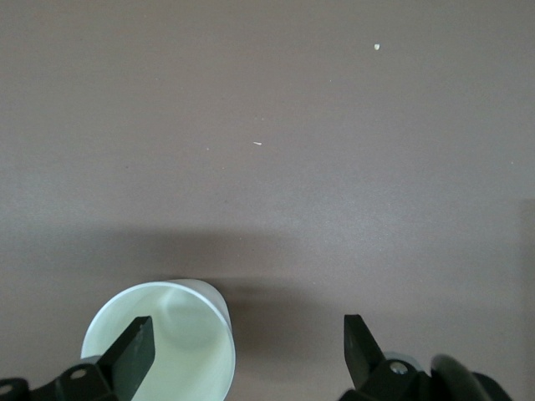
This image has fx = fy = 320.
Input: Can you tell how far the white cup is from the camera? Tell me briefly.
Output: The distance from the camera to the white cup is 8.8 inches.
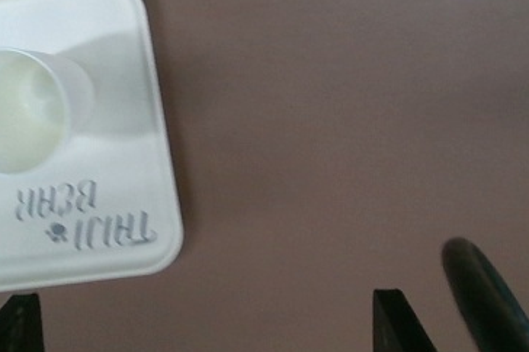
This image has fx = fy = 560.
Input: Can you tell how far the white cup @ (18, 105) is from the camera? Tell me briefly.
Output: The distance from the camera to the white cup @ (18, 105) is 16.3 inches.
